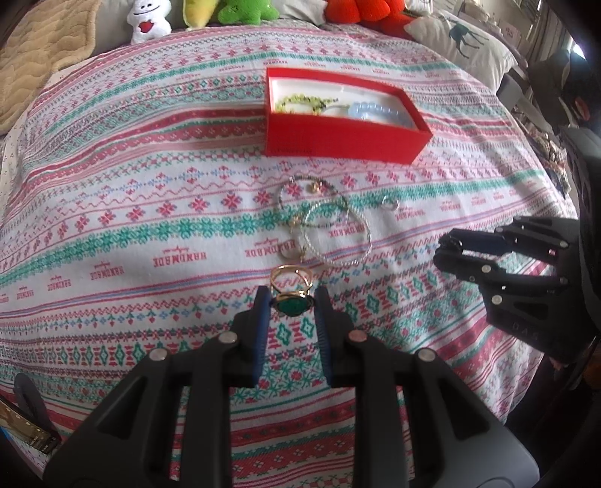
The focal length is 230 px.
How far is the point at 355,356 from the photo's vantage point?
0.071 m

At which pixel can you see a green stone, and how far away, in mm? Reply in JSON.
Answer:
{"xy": [293, 303], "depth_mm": 112}

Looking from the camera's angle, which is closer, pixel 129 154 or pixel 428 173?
pixel 129 154

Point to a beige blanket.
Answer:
(41, 52)

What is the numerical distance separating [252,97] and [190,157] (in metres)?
0.126

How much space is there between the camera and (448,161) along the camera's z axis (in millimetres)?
266

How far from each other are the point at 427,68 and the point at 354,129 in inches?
16.06

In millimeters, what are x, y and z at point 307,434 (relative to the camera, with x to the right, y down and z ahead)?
(11, 135, 115)

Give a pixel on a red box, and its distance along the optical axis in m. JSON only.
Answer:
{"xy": [338, 138], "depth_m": 0.209}

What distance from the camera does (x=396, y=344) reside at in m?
0.149

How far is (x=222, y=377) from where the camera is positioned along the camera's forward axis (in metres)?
0.061

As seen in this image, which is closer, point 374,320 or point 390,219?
point 374,320

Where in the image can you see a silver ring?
(390,203)

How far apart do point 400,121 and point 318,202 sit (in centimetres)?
14.9

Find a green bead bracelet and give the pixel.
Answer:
[301,102]

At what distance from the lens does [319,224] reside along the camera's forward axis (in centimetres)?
19.7

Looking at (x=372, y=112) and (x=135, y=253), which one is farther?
(x=372, y=112)

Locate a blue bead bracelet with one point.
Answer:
(375, 112)

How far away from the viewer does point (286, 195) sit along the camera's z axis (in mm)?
204

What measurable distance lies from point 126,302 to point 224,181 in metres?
0.135

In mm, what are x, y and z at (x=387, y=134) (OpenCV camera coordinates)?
(97, -104, 203)

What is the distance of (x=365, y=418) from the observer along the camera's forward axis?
4.5 centimetres

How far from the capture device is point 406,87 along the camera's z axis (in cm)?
35.1
